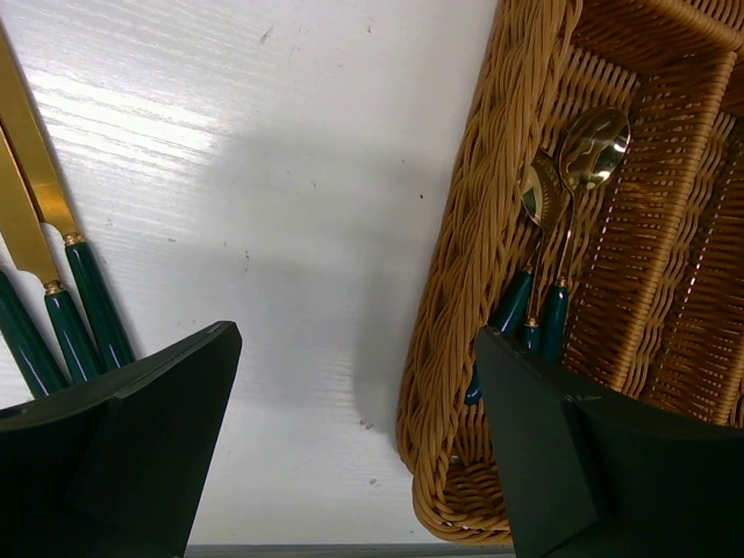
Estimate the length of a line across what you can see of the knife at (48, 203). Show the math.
True span ≈ 1.2 cm
Endpoints: (37, 208), (64, 197)
Apparent span = √((64 - 37)² + (208 - 197)²) = 29 px
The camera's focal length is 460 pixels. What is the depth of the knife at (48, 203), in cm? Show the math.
Depth = focal length · true span / apparent span = 460 · 1.2 / 29 = 19.0 cm
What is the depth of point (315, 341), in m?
0.25
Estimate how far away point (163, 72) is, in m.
0.20
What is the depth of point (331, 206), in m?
0.23
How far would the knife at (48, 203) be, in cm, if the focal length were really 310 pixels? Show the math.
Depth = focal length · true span / apparent span = 310 · 1.2 / 29 = 12.8 cm
